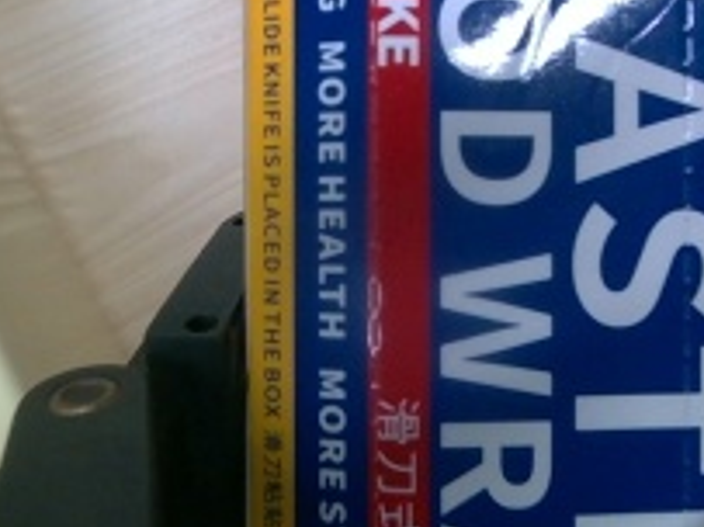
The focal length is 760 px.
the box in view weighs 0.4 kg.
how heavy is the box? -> the box weighs 0.4 kg.
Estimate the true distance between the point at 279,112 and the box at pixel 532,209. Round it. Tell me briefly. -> 1 inch
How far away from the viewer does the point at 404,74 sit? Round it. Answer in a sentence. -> The depth is 3 inches.
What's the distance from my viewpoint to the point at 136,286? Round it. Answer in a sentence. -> The camera is 13 inches from the point at 136,286.
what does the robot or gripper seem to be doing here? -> handling a box up close
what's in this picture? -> a close-up of a blue printed box with red and yellow stripes, next to a dark gripper part, with a pale wood-grain surface behind.
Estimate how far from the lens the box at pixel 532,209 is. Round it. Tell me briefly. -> Roughly 3 inches from the viewpoint.
